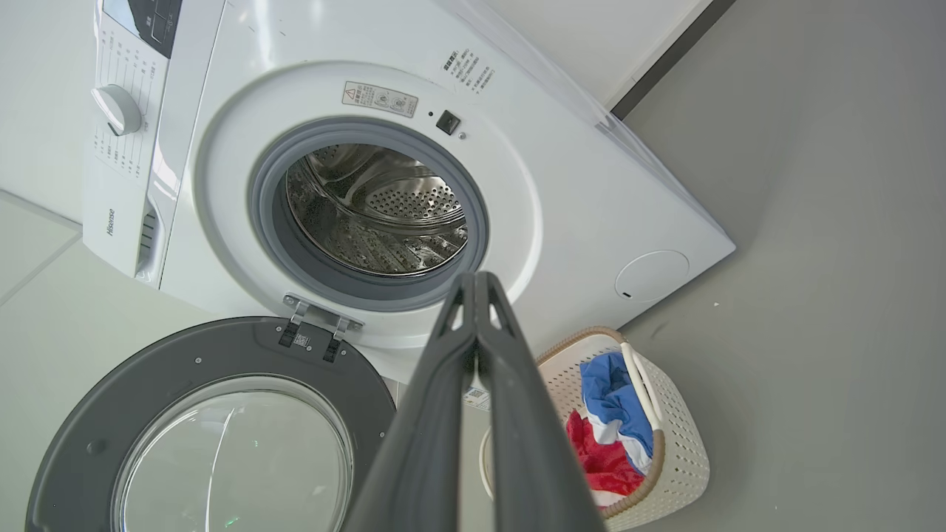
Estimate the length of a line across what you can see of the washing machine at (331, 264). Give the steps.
Real size ≈ 94.1 cm
Opposite edges: (111, 264), (712, 264)
Size in the image = 712 − 111 = 601 px
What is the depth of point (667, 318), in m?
0.621
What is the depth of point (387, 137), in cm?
44.2
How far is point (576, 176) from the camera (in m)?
0.456
